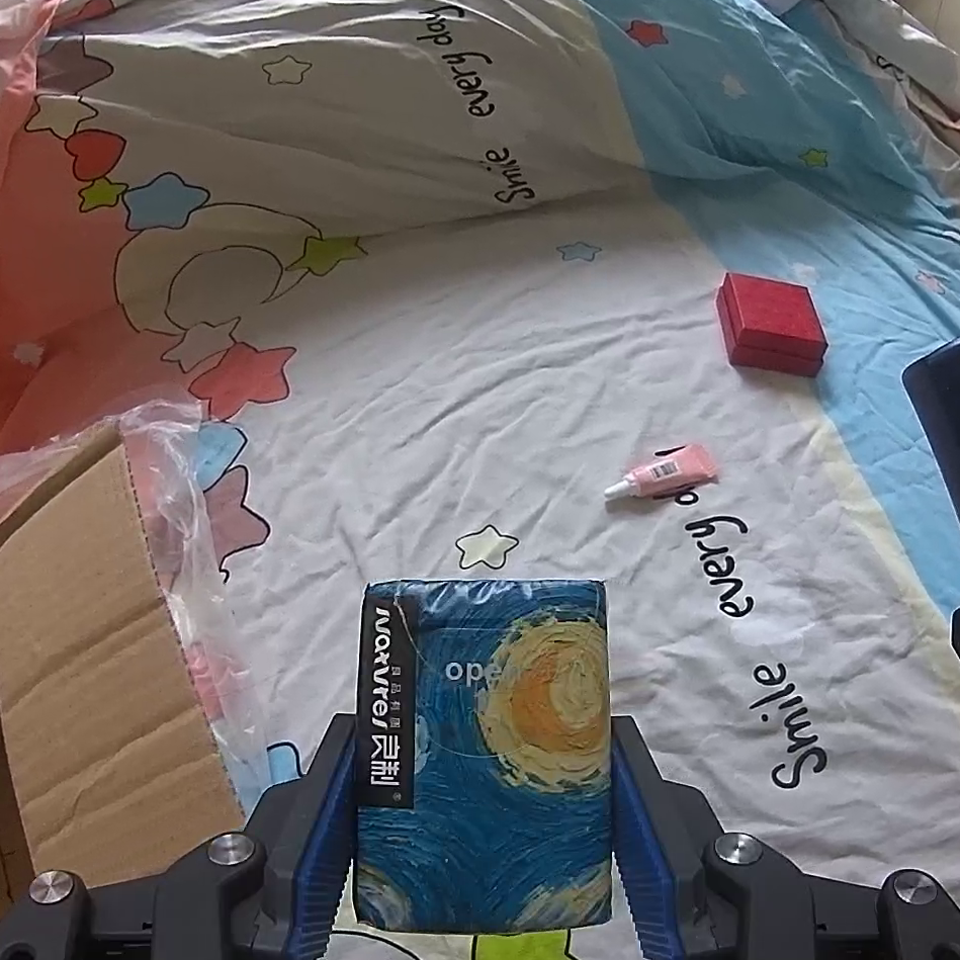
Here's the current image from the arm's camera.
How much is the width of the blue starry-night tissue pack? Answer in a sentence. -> The breadth of the blue starry-night tissue pack is about 1.7 inches.
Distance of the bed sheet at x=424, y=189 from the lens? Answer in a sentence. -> The distance between the camera and the bed sheet comes out to 17.0 inches.
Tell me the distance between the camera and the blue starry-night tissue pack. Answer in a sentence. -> The range from the camera to the blue starry-night tissue pack is 4.0 inches.
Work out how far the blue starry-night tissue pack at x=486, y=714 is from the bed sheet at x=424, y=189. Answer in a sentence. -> The vector from the blue starry-night tissue pack at x=486, y=714 to the bed sheet at x=424, y=189 has a length of 18.5 inches.
